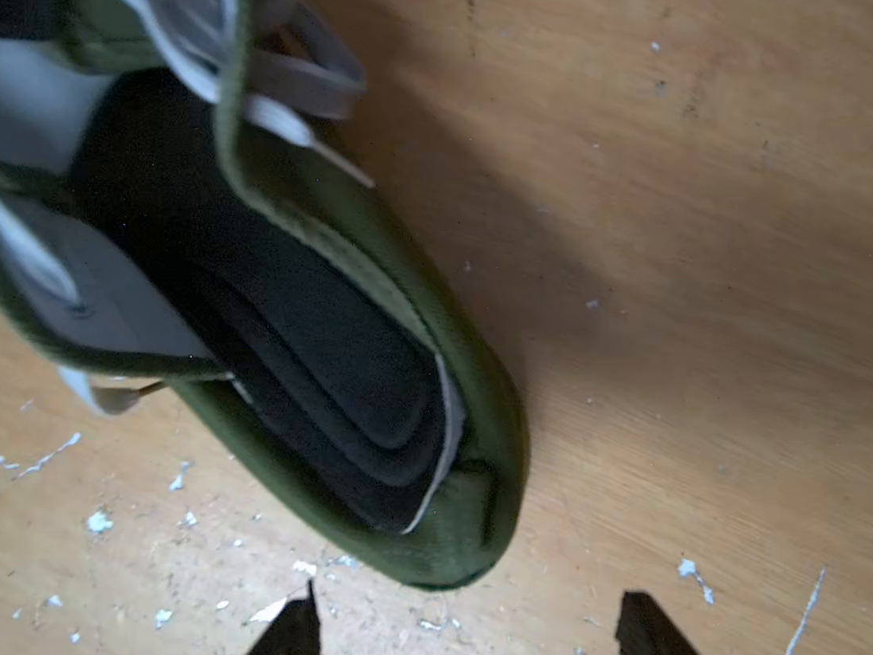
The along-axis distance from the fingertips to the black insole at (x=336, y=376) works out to 4 in.
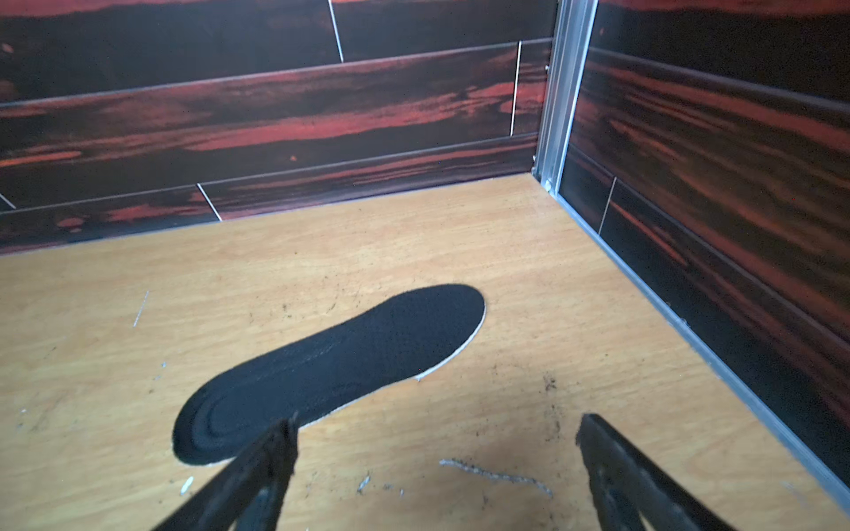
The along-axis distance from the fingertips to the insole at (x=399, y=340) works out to 5 in.
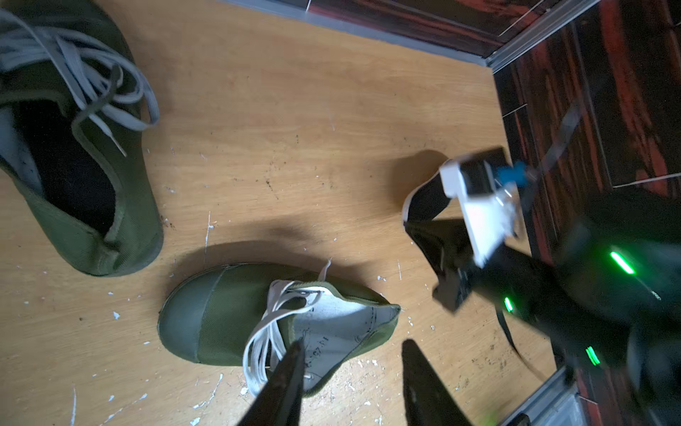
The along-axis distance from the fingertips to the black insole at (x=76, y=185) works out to 5 in.
